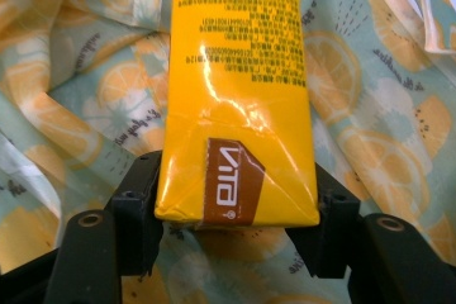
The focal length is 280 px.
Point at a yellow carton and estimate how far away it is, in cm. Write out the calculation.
Position in the image: (238, 180)
Endpoints: (169, 113), (308, 113)
Size in pixels = 308 - 169 = 139 px
True size ≈ 3.4 cm
Depth = focal length * true size / size in pixels = 280 * 3.4 / 139 = 6.8 cm
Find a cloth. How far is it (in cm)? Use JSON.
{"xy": [46, 69], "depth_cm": 10.2}
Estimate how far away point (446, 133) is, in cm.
12.7
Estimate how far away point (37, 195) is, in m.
0.084
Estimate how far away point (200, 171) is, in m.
0.068
